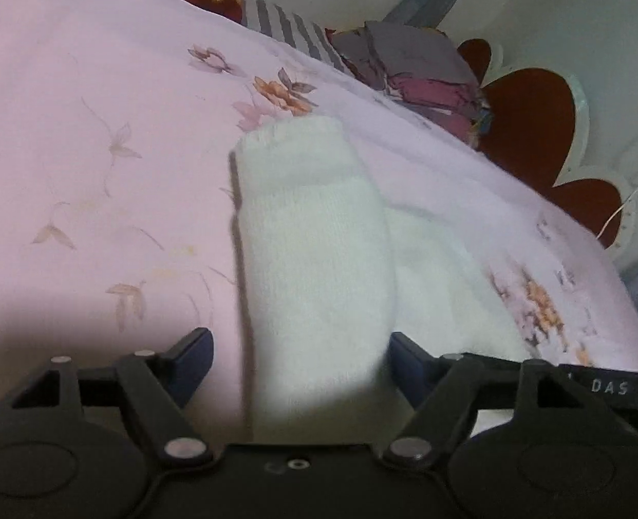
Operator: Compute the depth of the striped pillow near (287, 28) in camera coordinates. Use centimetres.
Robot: Roughly 128.6 cm
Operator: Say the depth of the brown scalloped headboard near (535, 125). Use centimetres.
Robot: Roughly 132.9 cm
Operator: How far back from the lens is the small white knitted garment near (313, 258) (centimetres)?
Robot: Roughly 15.4 cm
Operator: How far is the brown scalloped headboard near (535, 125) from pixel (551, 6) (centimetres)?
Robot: Roughly 71.6 cm
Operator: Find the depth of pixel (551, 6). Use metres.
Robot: Roughly 1.284 m
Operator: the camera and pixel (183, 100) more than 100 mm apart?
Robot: Yes
